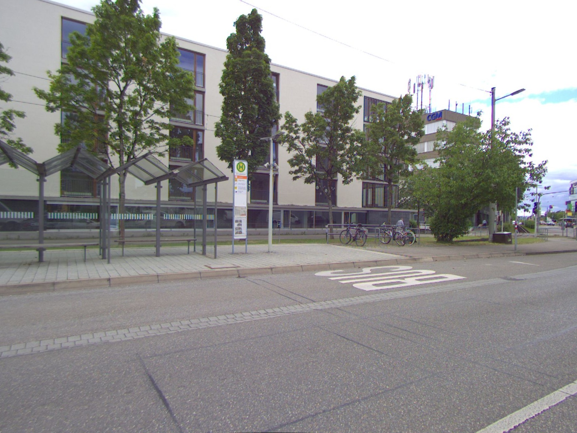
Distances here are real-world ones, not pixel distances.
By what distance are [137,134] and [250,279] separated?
39.1 feet

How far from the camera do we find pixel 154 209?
10638mm

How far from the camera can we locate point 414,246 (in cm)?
1601

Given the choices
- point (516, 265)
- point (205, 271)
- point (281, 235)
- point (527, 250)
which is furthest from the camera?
point (281, 235)

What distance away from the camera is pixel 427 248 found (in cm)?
1537

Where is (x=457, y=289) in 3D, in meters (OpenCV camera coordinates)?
(3.69, 1.55, 7.95)

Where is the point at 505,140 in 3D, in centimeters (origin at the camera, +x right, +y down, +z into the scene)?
(1127, -378, 1898)

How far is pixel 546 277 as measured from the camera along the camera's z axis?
995 cm

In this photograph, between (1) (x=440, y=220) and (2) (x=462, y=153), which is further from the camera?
(1) (x=440, y=220)

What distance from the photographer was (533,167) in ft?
61.5

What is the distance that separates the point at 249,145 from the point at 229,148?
1.35 metres

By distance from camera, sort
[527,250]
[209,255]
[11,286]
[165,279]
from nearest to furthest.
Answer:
[11,286] → [165,279] → [209,255] → [527,250]

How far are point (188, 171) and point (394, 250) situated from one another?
8.31m

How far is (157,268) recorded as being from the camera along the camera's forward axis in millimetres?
8344

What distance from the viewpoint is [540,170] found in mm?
18429

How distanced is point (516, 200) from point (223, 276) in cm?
1679

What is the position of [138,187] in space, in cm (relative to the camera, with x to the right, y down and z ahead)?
(-1013, -185, 2357)

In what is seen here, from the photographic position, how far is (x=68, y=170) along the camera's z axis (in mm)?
23665

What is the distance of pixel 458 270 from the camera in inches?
426

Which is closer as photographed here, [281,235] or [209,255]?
[209,255]

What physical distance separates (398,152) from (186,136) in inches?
655

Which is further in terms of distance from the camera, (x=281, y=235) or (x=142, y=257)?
(x=281, y=235)

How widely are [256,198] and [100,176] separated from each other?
19433mm
